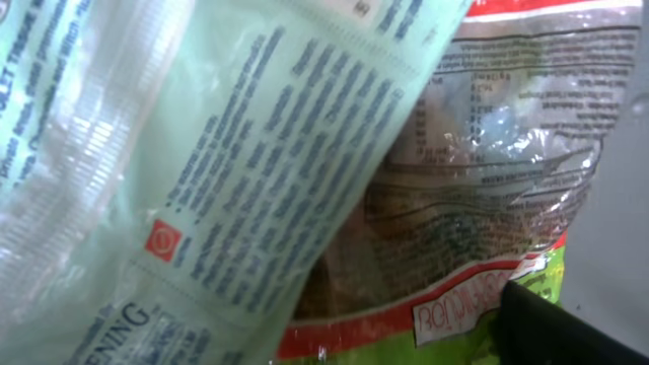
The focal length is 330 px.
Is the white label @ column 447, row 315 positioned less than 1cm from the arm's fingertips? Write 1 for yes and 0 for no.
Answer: 0
